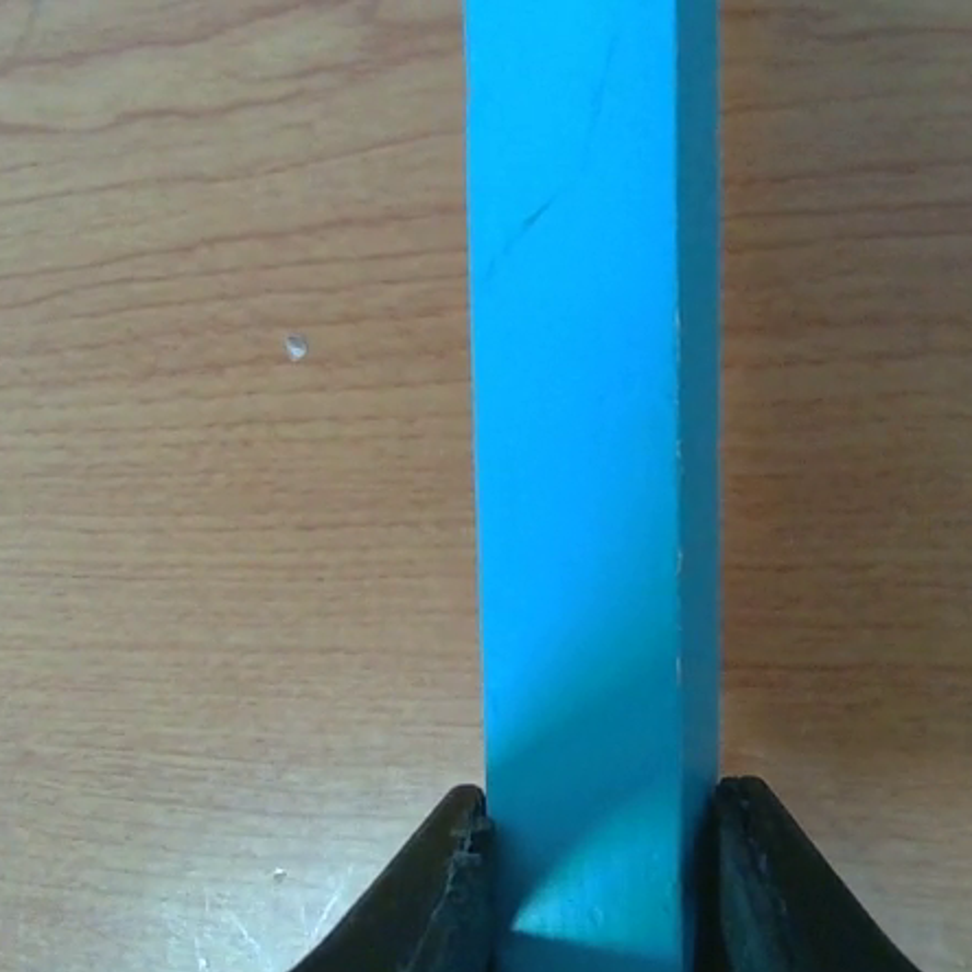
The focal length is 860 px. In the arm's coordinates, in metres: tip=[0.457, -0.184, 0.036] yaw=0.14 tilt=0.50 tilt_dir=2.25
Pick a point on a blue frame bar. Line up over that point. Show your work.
Blue frame bar: at (589, 438)
Where the gripper would land: (601, 813)
Gap right in the picture ≈ 0.004 m
Gap up in the picture ≈ 0.041 m
Picture right, in the arm's axes = (cos(yaw), sin(yaw)) = (cos(0.14), sin(0.14)) = (0.990, 0.140)
Picture up, in the arm's axes = (-sin(yaw), cos(yaw)) = (-0.140, 0.990)
Move = gap right · picture right + gap up · picture up = 0.004 · (0.990, 0.140) + 0.041 · (-0.140, 0.990) = (-0.002, 0.041) m
Goal = tip + move = (0.457, -0.184) + (-0.002, 0.041) = (0.455, -0.143) m
Distance to move = √((-0.002)² + 0.041²) = 0.041 m
Lined up before moving (within 0.02 m)? 0.041 ≥ 0.02, so no
